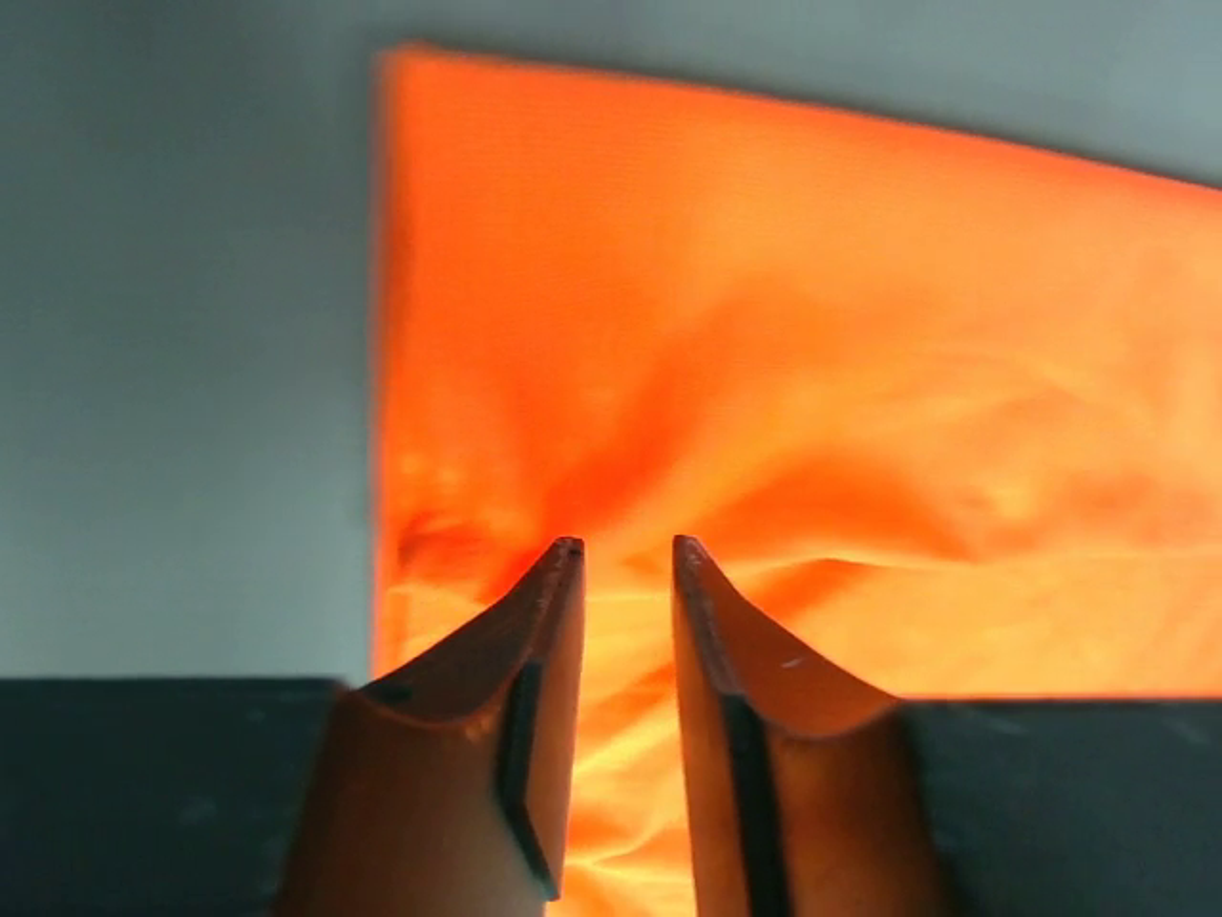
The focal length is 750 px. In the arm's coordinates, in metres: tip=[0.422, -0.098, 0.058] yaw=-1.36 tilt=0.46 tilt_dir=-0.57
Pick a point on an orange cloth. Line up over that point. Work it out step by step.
Orange cloth: at (802, 344)
Where the gripper would land: (577, 465)
Error right in the picture ≈ 0.058 m
Error up in the picture ≈ 0.022 m
Picture right, in the arm's axes = (cos(yaw), sin(yaw)) = (cos(-1.36), sin(-1.36)) = (0.209, -0.978)
Picture up, in the arm's axes = (-sin(yaw), cos(yaw)) = (0.978, 0.209)
Move = error right * picture right + error up * picture up = 0.058 * (0.209, -0.978) + 0.022 * (0.978, 0.209) = (0.034, -0.052) m
Goal = tip + move = (0.422, -0.098) + (0.034, -0.052) = (0.456, -0.150) m
Distance to move = sqrt(0.034^2 + (-0.052)^2) = 0.062 m
Lined up already (within 0.02 m)? 0.062 >= 0.02, so no
